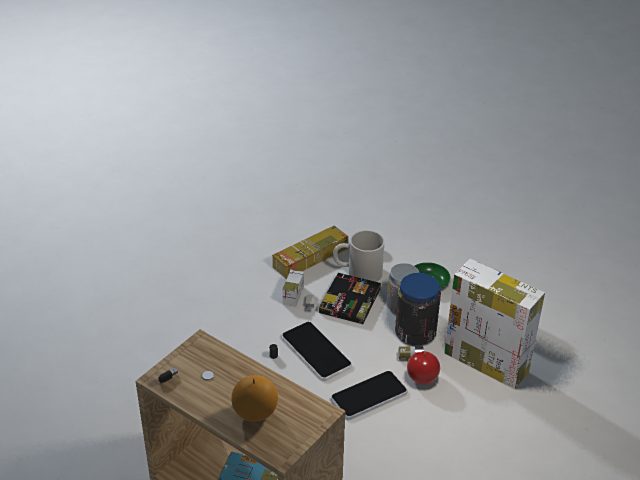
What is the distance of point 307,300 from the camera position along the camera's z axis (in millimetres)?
2119

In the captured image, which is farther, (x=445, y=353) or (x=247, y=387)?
(x=445, y=353)

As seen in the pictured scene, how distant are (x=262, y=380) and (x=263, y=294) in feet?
2.09

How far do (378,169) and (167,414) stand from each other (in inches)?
41.45

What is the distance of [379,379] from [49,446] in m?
0.64

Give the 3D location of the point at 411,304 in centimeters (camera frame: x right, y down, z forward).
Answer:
(18.2, 12.8, 196.1)

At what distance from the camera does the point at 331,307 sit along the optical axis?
2.09 m

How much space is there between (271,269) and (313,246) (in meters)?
0.11

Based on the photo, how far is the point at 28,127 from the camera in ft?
8.79

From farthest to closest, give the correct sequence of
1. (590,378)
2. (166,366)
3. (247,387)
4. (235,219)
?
(235,219) > (590,378) > (166,366) > (247,387)

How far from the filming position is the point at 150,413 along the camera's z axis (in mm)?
1656

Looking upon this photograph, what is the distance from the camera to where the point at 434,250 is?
227.9 cm

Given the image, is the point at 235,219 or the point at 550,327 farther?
the point at 235,219

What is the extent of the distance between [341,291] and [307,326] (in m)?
0.12

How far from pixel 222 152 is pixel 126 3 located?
38.94 inches

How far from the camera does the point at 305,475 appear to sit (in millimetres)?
1528

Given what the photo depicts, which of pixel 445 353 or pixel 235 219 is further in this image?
pixel 235 219

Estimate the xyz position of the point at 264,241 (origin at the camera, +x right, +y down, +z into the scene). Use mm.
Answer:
(-129, 4, 2298)

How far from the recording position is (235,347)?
202.0cm

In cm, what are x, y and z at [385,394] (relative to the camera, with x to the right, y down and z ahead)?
(12.7, 30.0, 191.1)

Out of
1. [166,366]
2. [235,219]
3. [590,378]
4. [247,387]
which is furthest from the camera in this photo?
[235,219]

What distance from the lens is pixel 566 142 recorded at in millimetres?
2653

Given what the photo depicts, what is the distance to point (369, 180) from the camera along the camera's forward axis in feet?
8.20
